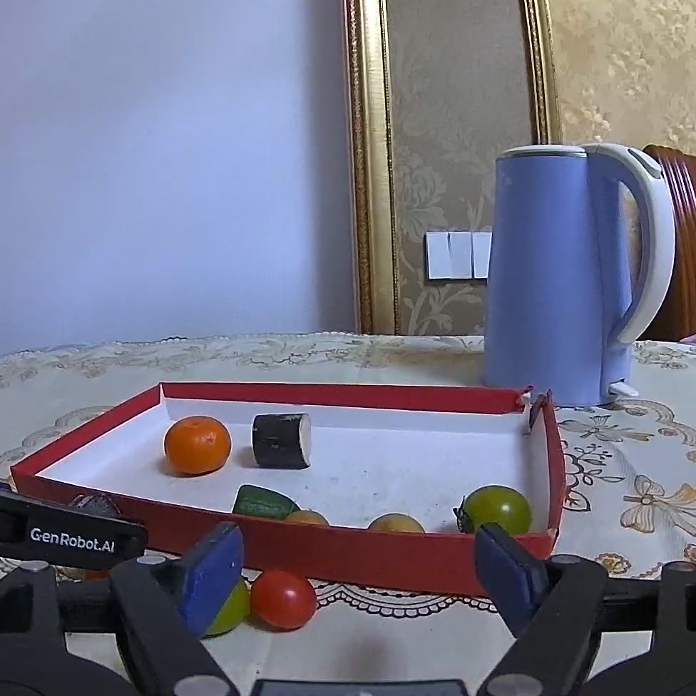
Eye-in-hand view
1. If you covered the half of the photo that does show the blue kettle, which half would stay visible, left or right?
left
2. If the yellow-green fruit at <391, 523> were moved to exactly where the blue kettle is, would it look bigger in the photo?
no
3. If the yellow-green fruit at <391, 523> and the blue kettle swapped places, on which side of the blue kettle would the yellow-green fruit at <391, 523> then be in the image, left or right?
right
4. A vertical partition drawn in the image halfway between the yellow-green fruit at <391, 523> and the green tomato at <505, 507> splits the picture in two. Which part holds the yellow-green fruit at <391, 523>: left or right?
left
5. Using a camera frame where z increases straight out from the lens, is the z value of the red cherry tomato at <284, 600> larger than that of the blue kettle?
no
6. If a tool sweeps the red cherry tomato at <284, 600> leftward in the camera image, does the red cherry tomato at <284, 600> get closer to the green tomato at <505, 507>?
no
